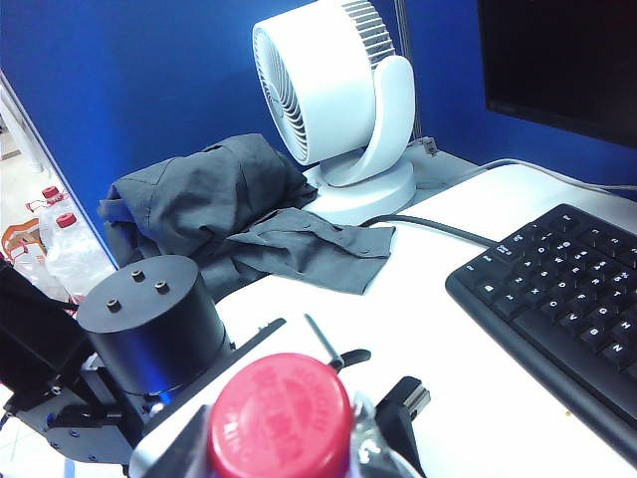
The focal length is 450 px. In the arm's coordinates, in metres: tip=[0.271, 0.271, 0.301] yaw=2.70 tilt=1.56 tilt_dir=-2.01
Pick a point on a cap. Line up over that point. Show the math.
Cap: pixel (281, 412)
Going straight down, the gripper lands at: (281, 413)
Error right in the picture ≈ 0.001 m
Error up in the picture ≈ -0.003 m
Picture right, in the arm's axes = (cos(yaw), sin(yaw)) = (cos(2.70), sin(2.70)) = (-0.904, 0.427)
Picture up, in the arm's axes = (-sin(yaw), cos(yaw)) = (-0.427, -0.904)
Move = error right × picture right + error up × picture up = 0.001 × (-0.904, 0.427) + (-0.003) × (-0.427, -0.904) = (0.000, 0.003) m
Goal = tip + move = (0.271, 0.271) + (0.000, 0.003) = (0.271, 0.274) m
Distance to move = √(0.000² + 0.003²) = 0.003 m
Lined up already (within 0.02 m)? 0.003 < 0.02, so yes
